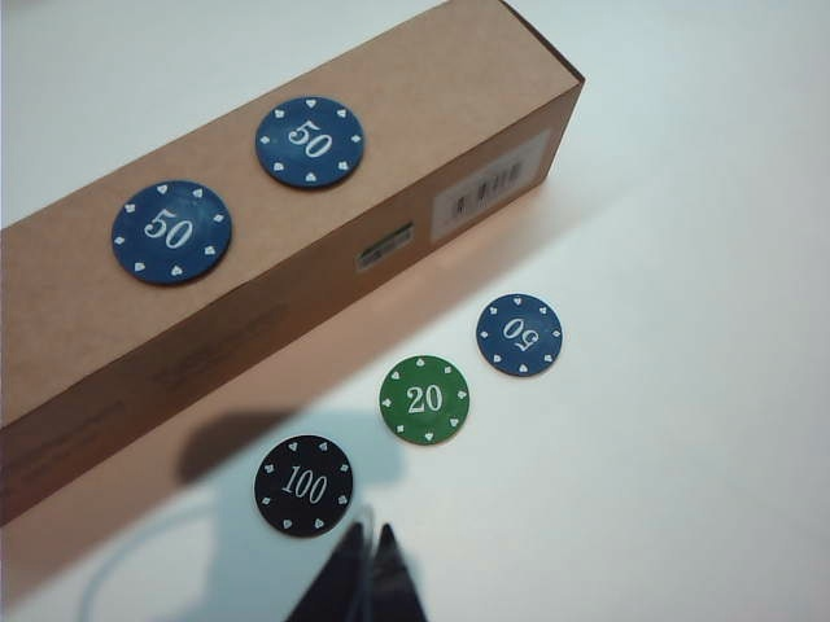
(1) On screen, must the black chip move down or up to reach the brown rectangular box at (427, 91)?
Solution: up
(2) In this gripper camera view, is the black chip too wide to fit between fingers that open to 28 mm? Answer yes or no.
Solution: yes
